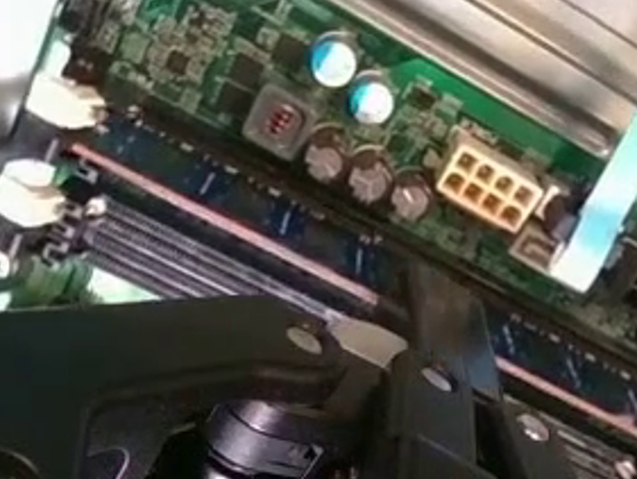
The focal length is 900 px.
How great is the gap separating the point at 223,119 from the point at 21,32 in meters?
0.044

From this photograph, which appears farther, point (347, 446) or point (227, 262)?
point (227, 262)

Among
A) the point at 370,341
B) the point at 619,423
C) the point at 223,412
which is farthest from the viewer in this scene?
the point at 619,423

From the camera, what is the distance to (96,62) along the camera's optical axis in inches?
6.87

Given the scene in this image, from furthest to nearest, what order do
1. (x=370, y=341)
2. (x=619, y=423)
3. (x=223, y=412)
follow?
(x=619, y=423) → (x=370, y=341) → (x=223, y=412)

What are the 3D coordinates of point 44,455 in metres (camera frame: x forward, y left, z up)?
(0.075, 0.023, -0.018)

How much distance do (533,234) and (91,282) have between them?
9.3 cm

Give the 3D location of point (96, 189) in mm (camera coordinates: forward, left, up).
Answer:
(179, 42, 9)

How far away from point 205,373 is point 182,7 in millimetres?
96

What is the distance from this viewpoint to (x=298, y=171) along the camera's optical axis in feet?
0.579

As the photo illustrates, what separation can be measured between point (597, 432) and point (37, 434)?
0.473 feet

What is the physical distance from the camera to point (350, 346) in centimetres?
12.6

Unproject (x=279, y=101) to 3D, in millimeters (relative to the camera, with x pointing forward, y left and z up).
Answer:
(171, 7, 25)

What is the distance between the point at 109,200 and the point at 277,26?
0.047 metres

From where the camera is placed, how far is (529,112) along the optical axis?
18.0 cm

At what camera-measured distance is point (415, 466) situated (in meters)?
0.093

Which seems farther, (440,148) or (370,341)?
(440,148)

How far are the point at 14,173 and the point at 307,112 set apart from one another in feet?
0.181

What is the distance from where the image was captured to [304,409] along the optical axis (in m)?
0.108

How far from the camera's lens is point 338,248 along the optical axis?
0.164m

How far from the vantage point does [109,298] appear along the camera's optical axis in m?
0.196

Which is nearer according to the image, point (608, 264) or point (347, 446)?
point (347, 446)

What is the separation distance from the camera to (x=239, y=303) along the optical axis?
115 mm
